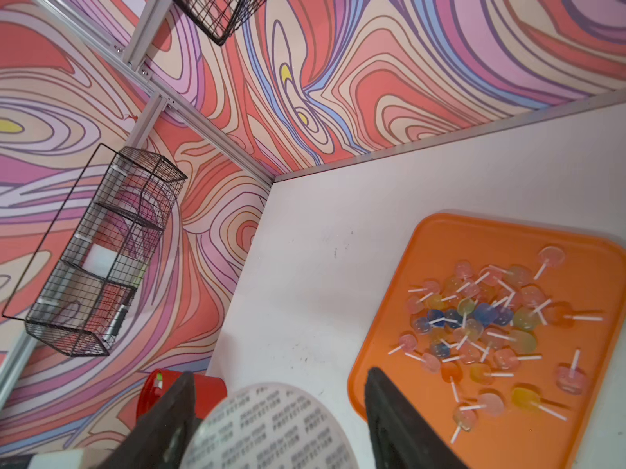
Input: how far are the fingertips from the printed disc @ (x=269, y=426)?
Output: 0.6 inches
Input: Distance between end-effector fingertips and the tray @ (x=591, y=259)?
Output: 15.2 inches
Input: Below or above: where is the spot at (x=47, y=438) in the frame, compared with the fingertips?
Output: below
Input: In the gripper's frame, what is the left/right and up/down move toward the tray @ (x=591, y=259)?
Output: right 13.1 inches / down 2.5 inches
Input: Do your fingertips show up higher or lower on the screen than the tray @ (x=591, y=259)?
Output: lower
